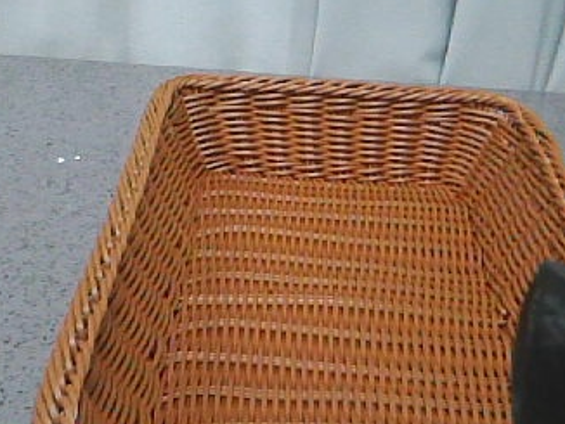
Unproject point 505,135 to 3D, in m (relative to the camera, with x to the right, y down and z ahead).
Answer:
(0.140, -0.048, 0.536)

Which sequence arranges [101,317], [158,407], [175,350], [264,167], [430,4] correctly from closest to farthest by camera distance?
[101,317], [158,407], [175,350], [264,167], [430,4]

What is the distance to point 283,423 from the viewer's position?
0.38 m

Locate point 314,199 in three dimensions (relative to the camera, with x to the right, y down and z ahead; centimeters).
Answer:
(2.0, -0.8, 53.9)

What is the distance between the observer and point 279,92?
0.55 m

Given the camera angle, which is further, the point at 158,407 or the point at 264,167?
the point at 264,167

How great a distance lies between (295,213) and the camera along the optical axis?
52.2 cm

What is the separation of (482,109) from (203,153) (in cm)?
18.2

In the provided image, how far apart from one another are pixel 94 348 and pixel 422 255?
0.23 m

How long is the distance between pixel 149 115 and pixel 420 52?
1.028 ft

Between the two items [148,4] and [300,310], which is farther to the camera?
[148,4]

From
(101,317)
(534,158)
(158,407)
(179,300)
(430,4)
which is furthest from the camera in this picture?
(430,4)

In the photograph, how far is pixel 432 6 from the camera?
706mm

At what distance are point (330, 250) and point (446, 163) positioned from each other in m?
0.12

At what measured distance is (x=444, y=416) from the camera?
38.9 centimetres

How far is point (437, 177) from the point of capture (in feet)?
1.85

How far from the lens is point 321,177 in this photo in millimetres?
563

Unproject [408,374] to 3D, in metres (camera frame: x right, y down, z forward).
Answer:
(0.059, 0.077, 0.408)

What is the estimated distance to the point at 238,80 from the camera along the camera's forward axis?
21.59 inches

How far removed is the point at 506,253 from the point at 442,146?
107mm

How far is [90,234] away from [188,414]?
6.57 inches

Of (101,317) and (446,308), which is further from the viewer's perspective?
(446,308)

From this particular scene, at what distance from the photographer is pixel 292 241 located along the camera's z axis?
0.50 meters
